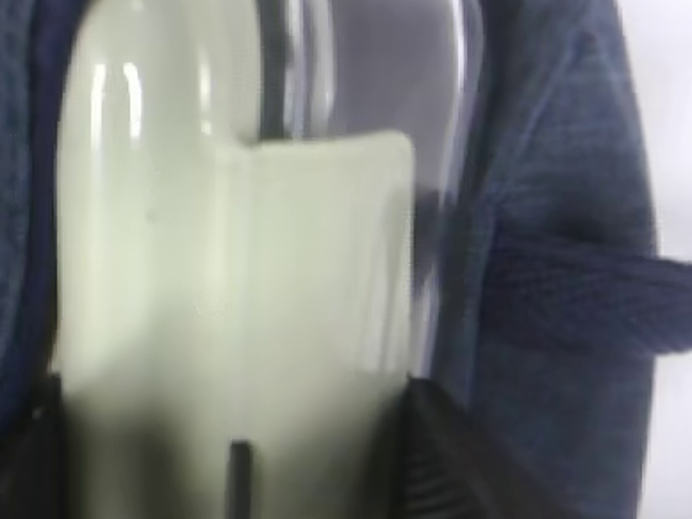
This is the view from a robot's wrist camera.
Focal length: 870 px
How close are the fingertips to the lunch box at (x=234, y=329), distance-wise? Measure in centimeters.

3.4 cm

